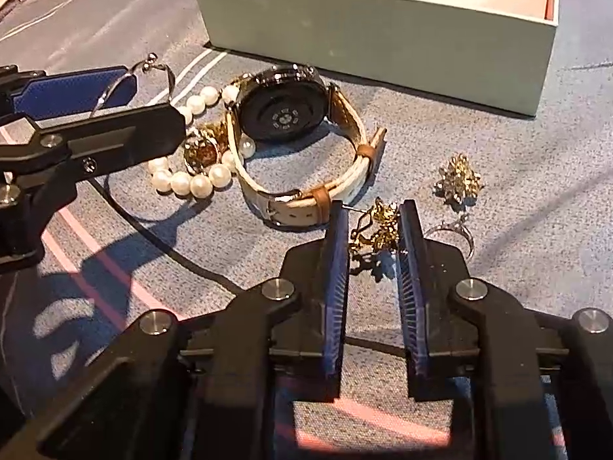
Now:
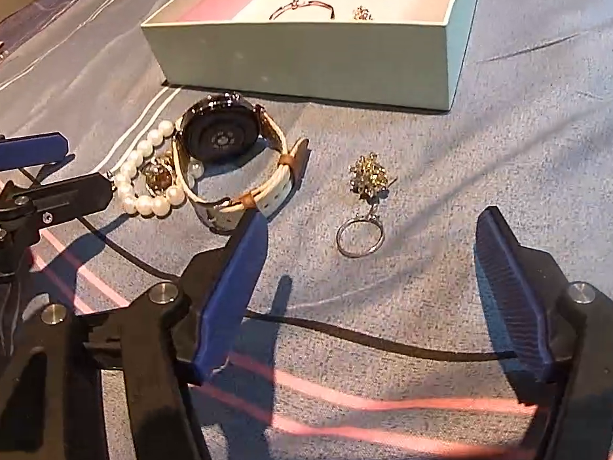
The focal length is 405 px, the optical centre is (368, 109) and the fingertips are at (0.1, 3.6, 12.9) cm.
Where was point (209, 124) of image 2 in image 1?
[274, 98]
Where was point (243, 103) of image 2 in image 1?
[316, 78]
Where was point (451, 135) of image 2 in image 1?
[541, 144]
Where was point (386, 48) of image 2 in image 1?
[480, 38]
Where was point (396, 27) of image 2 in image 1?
[494, 18]
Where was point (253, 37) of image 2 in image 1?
[325, 5]
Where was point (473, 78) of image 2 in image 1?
[556, 85]
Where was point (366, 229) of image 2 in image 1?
[452, 240]
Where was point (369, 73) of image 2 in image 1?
[457, 64]
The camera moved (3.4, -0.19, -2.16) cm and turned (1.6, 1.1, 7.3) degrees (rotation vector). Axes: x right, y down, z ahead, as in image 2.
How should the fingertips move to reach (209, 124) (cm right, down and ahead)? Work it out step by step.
Match in image 1: (274, 98)
Lens distortion: too large to triangulate
Estimated depth: about 18.1 cm
Right of the camera: about -7.5 cm
Down from the camera: about 0.7 cm
From the fingertips = (right, down, depth) - fingertips = (-7.5, 0.7, 18.1) - (0.1, 3.6, 12.9) = (-7.6, -2.9, 5.2) cm
Between the fingers? no
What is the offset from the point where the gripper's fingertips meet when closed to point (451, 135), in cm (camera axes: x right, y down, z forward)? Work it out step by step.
Match in image 1: (541, 144)
Lens distortion: too large to triangulate
Estimated depth: about 18.3 cm
Right of the camera = (x - centre x) * depth / focal length = (451 - 368) * 18.3 / 405 = 3.8 cm
Down from the camera = (y - centre y) * depth / focal length = (135 - 109) * 18.3 / 405 = 1.2 cm
From the fingertips = (right, down, depth) - fingertips = (3.8, 1.2, 18.3) - (0.1, 3.6, 12.9) = (3.7, -2.4, 5.4) cm
Between the fingers? no
